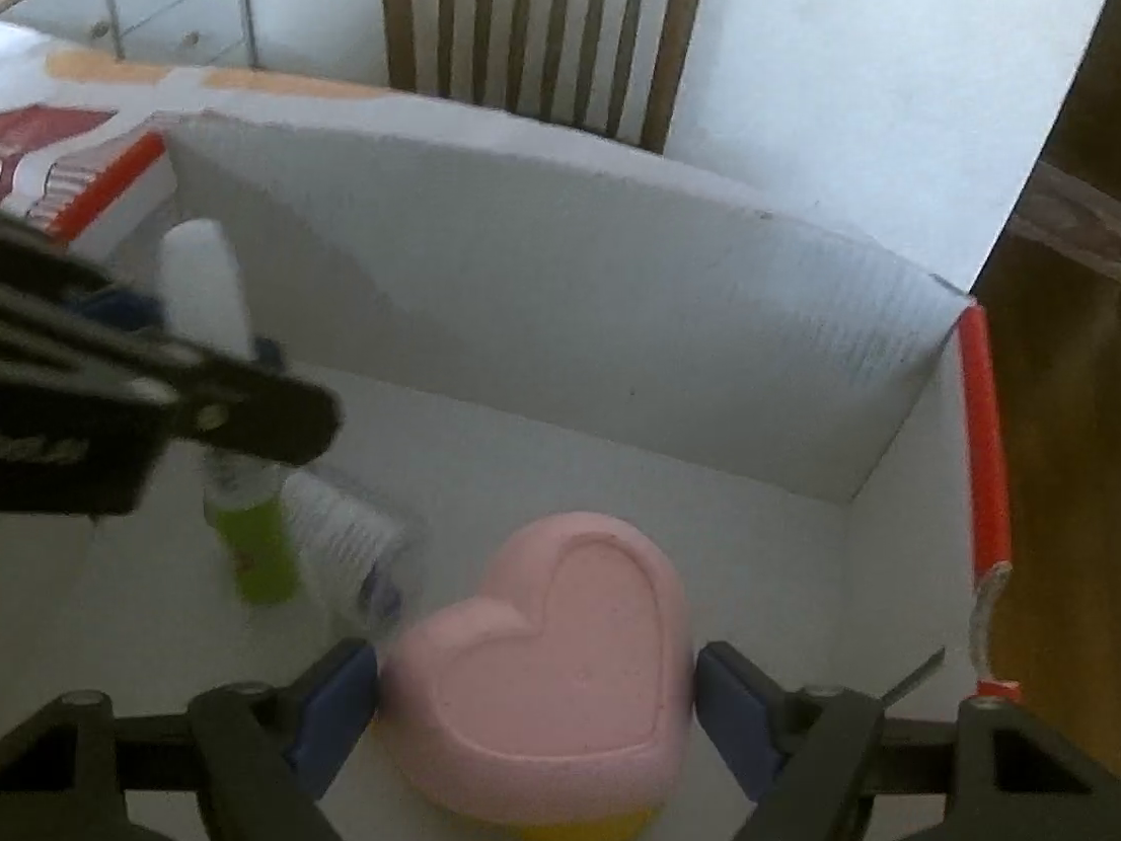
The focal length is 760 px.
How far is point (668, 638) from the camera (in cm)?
13.4
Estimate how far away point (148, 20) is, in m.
0.863
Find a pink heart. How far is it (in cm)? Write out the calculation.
Position in the image: (541, 699)
Opposite edges: (383, 669), (690, 669)
Size in pixels = 690 - 383 = 307 px
Real size: about 5.5 cm
Distance from the camera = focal length * real size / size in pixels = 760 * 5.5 / 307 = 13.6 cm
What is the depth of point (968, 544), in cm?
15.7
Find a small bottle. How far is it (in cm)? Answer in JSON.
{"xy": [203, 297], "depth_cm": 13.8}
